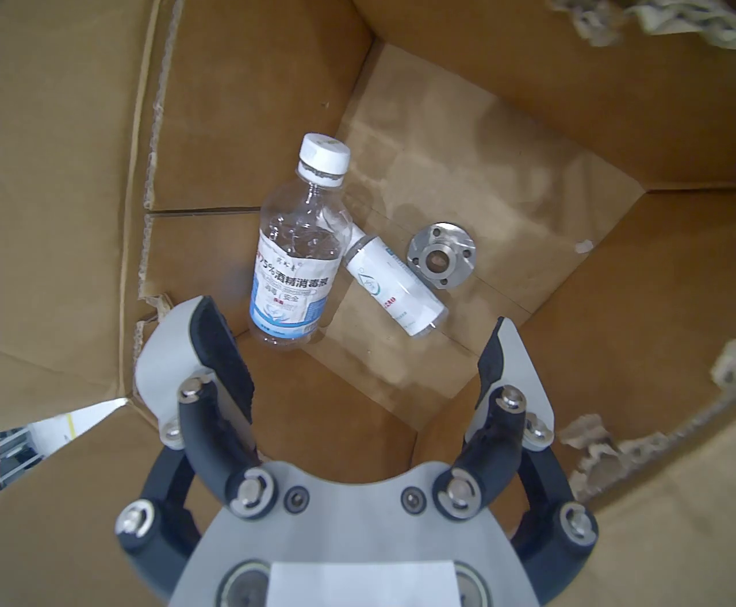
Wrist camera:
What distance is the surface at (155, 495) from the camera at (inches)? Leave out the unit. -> 2.5
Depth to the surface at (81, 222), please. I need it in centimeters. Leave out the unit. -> 11.7
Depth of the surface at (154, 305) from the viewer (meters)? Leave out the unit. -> 0.175
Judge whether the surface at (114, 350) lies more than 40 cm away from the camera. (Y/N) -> N
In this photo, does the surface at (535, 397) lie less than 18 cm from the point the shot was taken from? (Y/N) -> Y
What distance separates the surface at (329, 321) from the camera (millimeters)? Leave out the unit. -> 303
